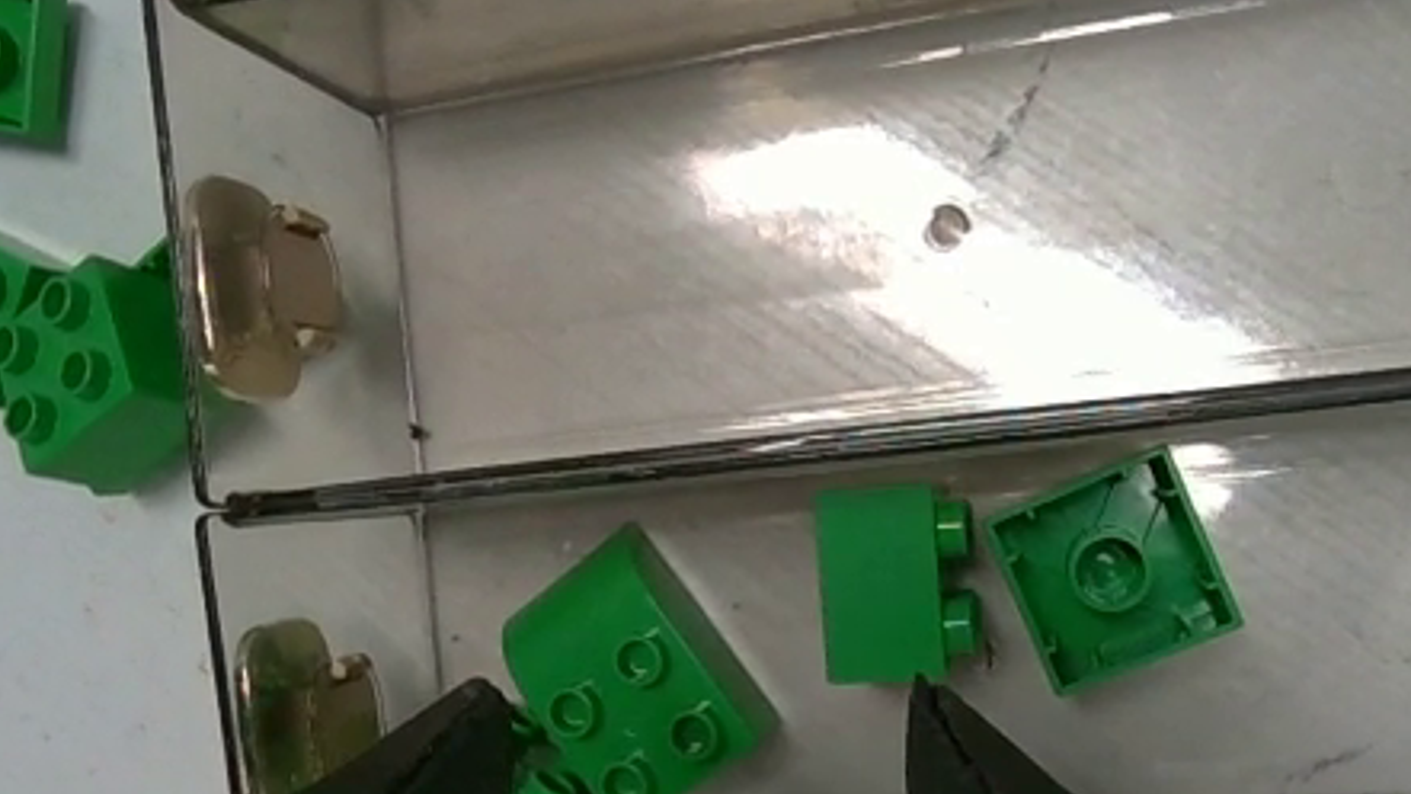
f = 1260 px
Wedging a spacer between the green lego at (1111, 561) and the glossy studded green brick at (647, 705), should it be placed just left or right of the green lego at (1111, 561) in the image?
Options: right | left

left

Trimming the picture strip by strip from its bottom, does the green lego at (1111, 561) survive longer than the glossy studded green brick at (647, 705)?
Options: no | yes

yes

Would shifting the glossy studded green brick at (647, 705) to the left, in the camera's view, reduce its clearance from the green lego at (1111, 561)?
Options: no | yes

no

If each object's y is its pixel distance from the top edge of the image, which is nearer zero, the green lego at (1111, 561) or the glossy studded green brick at (647, 705)?
Options: the green lego | the glossy studded green brick

the green lego

